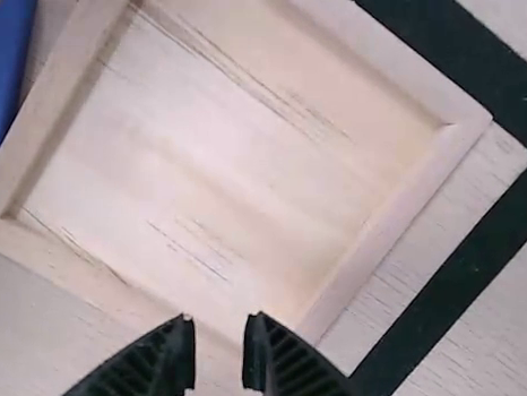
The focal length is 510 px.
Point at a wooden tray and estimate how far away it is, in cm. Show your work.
Location: (218, 161)
Edges: (50, 59), (392, 246)
Span in pixels = sqrt((392 - 50)**2 + (246 - 59)**2) = 390 px
Real span ~ 12.5 cm
Distance = focal length * real span / span in pixels = 510 * 12.5 / 390 = 16.3 cm
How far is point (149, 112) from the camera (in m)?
0.16
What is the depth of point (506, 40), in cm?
15.9
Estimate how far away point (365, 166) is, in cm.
16.9
